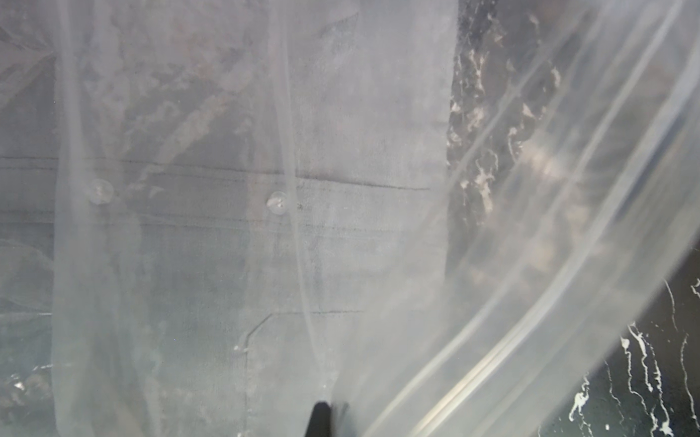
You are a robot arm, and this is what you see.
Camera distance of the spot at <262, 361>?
19.3 cm
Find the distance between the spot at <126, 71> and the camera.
18.2 cm
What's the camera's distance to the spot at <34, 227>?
17.5 cm
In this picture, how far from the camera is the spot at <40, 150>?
17.8 cm
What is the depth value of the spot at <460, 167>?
23.6 cm
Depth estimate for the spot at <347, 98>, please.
21.3 cm
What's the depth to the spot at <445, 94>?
23.6 cm
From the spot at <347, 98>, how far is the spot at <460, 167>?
8.9 cm
